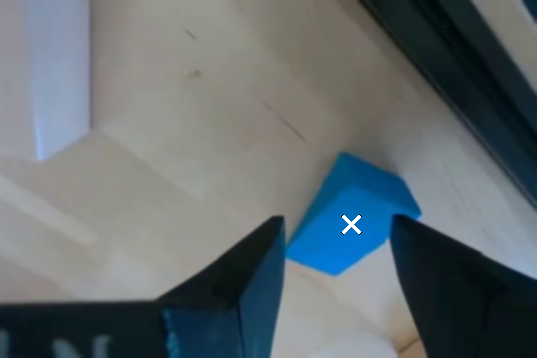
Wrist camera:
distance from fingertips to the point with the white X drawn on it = 2 cm
